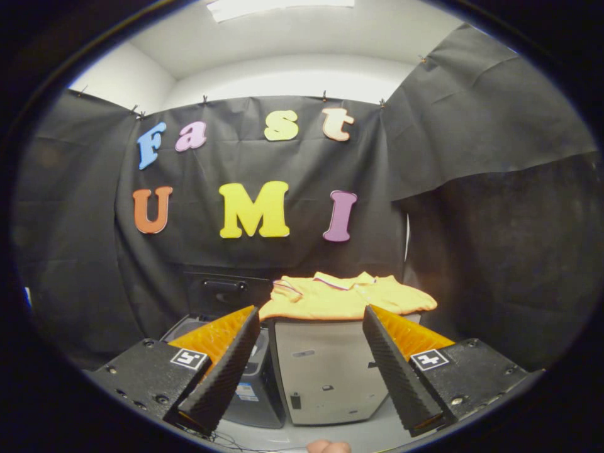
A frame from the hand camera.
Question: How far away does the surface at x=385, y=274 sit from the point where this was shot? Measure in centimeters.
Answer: About 97.7 centimeters

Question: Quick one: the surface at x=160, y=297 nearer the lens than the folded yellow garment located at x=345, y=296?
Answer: Nope

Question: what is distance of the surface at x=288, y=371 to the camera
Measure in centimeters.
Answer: About 37.9 centimeters

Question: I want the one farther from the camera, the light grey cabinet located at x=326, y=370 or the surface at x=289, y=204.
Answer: The surface at x=289, y=204

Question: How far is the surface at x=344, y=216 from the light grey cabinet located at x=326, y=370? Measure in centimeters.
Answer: About 85.1 centimeters

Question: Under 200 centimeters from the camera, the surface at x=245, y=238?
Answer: Yep

